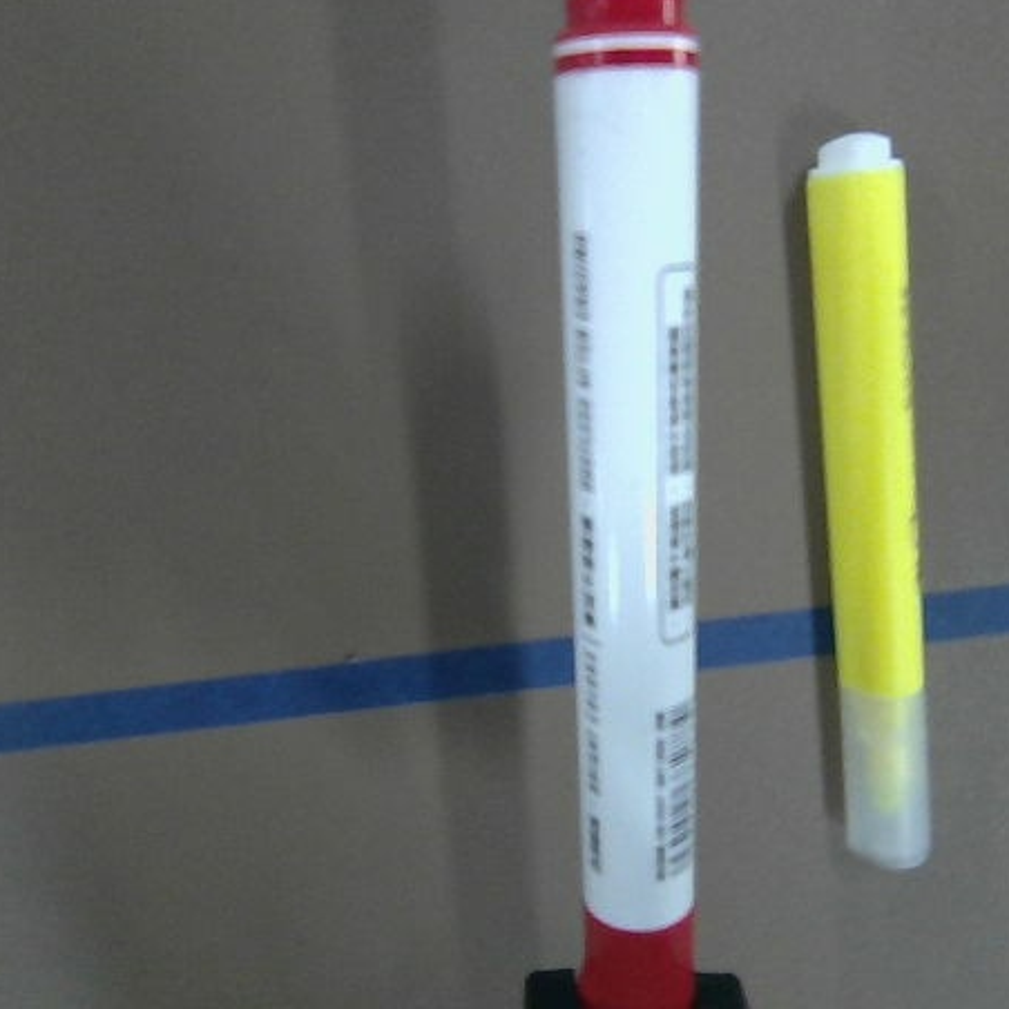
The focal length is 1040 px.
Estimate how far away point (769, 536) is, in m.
0.195
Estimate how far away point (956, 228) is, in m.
0.181
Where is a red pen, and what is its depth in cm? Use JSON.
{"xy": [626, 494], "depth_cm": 11.2}
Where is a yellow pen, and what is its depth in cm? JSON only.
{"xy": [873, 474], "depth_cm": 18.0}
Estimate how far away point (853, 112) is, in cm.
17.6
